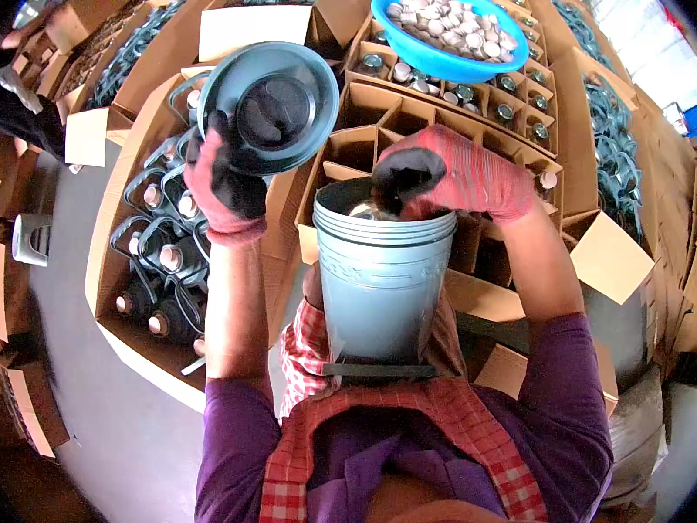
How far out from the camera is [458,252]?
529 mm

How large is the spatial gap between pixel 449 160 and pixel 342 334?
19.6 cm

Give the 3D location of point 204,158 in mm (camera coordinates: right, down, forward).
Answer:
(-118, -85, 188)

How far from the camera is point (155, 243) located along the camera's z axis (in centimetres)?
52.7

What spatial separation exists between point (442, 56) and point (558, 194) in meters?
0.430

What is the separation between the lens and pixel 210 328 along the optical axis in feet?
0.881

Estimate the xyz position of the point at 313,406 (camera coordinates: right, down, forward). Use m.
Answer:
(-0.037, 0.154, 0.258)

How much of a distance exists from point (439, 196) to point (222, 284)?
21.9 cm

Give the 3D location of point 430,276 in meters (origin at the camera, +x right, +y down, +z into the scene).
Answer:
(0.068, 0.013, 0.219)

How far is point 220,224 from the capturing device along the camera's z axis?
226 mm

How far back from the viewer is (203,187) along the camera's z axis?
20.1 cm

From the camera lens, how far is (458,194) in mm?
191

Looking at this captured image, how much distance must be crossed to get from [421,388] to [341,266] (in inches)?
7.01

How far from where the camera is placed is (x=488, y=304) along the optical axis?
0.600 metres

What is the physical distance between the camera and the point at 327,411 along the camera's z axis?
0.740 ft

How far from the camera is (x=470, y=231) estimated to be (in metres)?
0.492
